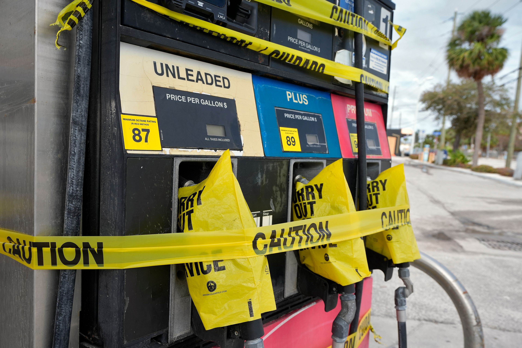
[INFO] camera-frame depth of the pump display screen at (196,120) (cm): 98.6
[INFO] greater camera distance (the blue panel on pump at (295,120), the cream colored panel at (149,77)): blue panel on pump
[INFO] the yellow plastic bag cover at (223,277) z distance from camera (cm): 88.7
